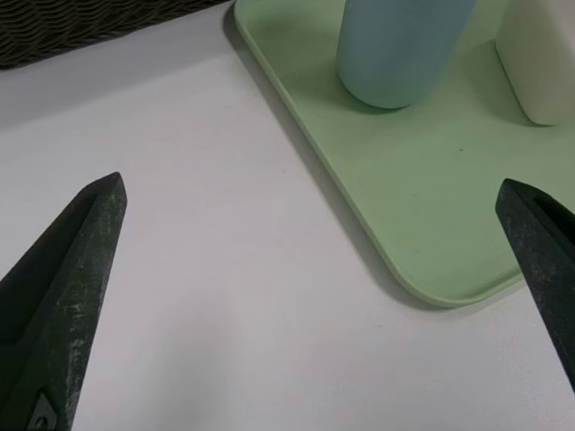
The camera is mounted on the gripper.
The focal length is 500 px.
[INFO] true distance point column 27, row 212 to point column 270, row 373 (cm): 16.3
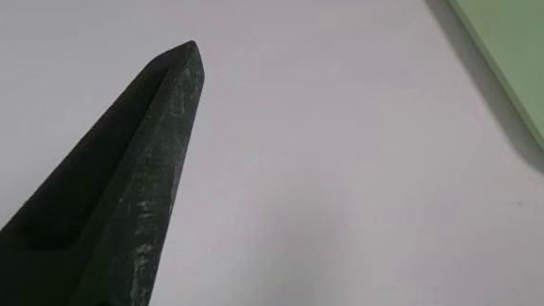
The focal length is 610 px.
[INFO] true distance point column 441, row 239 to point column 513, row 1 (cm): 12.2
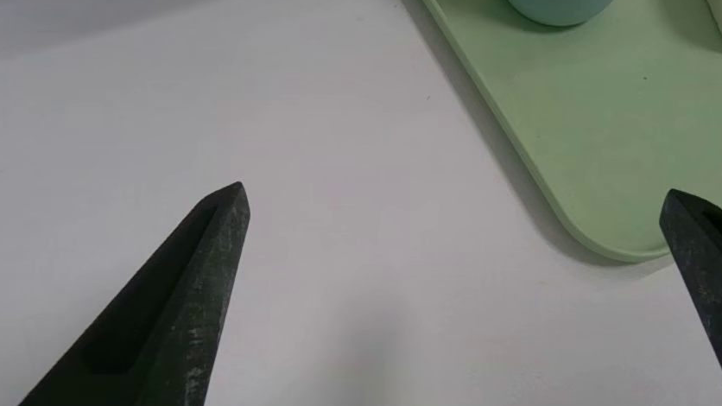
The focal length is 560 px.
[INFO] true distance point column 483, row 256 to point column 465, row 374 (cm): 5.1
